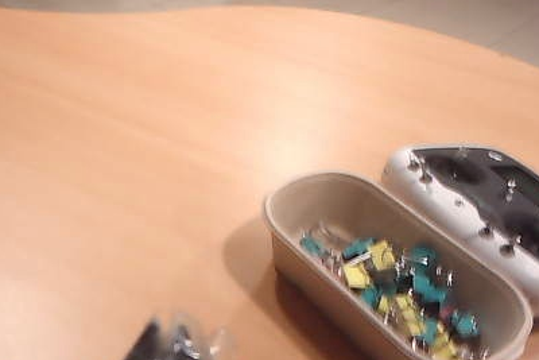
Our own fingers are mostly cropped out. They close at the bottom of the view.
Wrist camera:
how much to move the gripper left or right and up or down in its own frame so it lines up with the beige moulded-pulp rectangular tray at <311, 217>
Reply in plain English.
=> To line the gripper up with the beige moulded-pulp rectangular tray at <311, 217> in its own frame, it should move 0.079 metres right and 0.245 metres down.
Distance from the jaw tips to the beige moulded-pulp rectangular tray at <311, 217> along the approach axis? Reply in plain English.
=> Measured along the approach axis, the fingertips are short of the beige moulded-pulp rectangular tray at <311, 217> by 0.322 metres.
